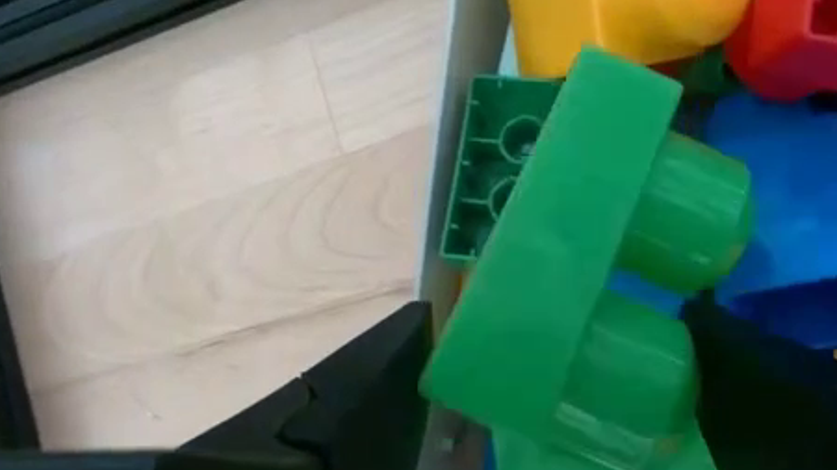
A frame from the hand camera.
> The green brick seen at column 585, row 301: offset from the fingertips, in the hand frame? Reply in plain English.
Approximately 0.2 cm right, 1.6 cm up and 2.2 cm back.
